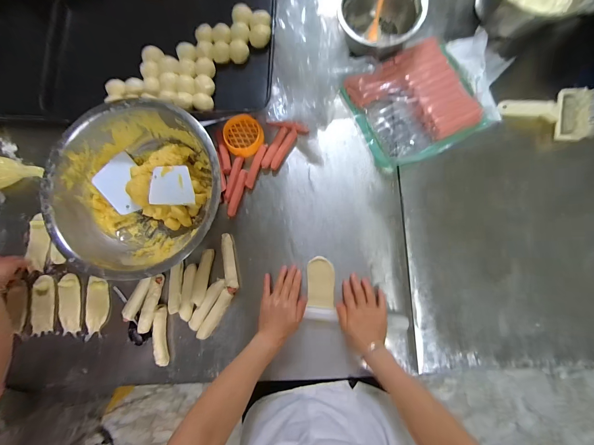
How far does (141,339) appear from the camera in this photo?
0.587 meters

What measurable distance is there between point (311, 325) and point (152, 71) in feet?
2.369

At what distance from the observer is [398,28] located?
0.633 metres

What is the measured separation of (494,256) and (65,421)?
3.623 feet

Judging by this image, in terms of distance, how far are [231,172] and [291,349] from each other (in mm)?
435

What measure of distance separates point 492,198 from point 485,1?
0.469 meters

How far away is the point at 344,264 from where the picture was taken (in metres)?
0.602

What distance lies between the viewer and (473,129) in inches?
24.22

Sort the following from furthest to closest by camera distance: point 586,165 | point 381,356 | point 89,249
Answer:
point 586,165 > point 89,249 > point 381,356

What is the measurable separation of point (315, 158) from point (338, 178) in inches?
3.13

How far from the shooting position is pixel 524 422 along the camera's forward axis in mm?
1202

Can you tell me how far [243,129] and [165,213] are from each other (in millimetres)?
275

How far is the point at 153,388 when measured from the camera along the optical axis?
1240 mm

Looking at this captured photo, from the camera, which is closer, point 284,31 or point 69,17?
point 284,31

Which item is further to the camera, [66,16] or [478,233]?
[66,16]

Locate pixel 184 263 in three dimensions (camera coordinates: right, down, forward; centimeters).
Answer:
(-27.0, 9.7, 60.9)

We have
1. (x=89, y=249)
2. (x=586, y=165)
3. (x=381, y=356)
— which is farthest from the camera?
(x=586, y=165)

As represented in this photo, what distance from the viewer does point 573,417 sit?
1.193m

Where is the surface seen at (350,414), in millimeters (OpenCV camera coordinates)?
(103, 369, 489)

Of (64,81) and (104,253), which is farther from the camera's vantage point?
(64,81)

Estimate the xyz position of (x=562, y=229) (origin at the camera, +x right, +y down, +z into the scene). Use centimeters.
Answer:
(61.3, 1.5, 58.7)

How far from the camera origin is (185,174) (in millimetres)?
571

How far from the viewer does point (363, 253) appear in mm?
606
